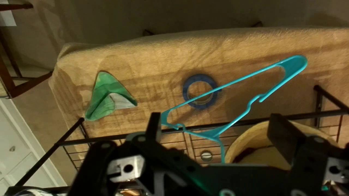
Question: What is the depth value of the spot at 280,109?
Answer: 0.640 m.

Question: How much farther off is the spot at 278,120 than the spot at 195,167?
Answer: 0.060 m.

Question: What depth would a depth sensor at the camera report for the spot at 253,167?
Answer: 0.096 m.

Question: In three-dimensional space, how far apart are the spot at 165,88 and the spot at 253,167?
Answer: 0.557 m.

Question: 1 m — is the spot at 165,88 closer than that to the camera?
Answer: Yes.

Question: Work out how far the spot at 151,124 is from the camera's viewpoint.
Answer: 0.136 m.

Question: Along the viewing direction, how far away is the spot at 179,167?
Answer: 0.085 m.

